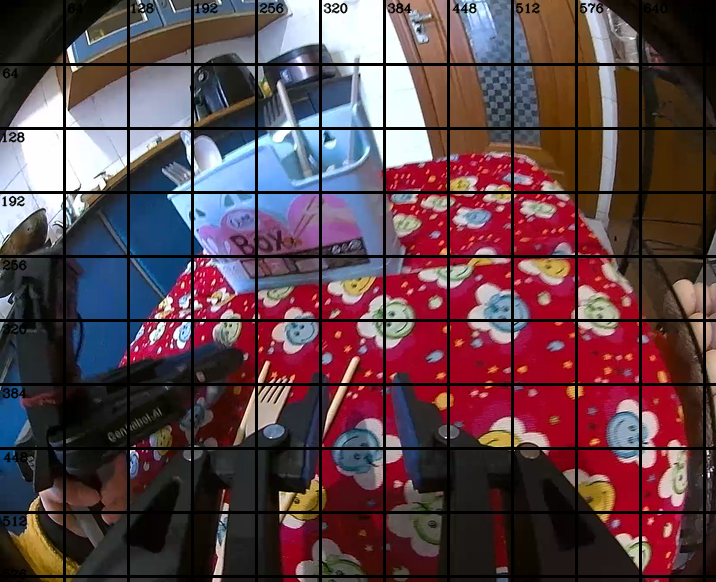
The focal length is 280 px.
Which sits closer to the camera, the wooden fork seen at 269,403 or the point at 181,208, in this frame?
wooden fork seen at 269,403
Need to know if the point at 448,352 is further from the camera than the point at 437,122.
No
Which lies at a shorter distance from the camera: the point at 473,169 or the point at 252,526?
point at 252,526
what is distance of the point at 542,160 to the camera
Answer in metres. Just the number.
0.920
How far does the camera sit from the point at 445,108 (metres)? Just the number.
0.967
